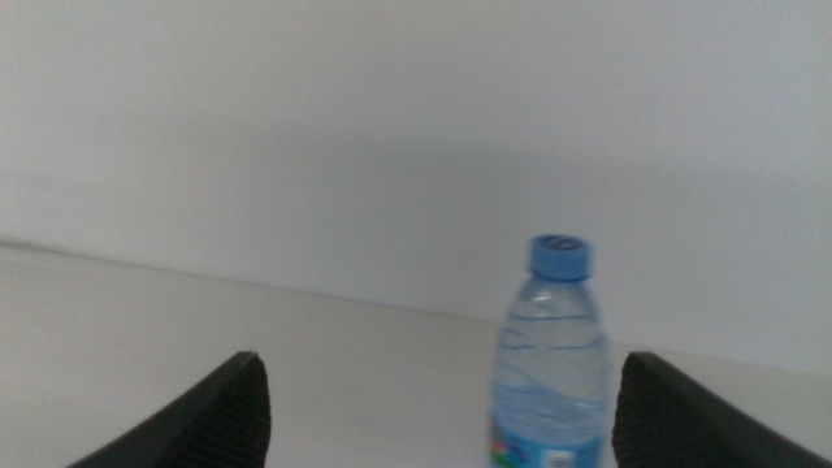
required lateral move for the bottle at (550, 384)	right
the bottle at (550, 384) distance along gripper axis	17.4 cm
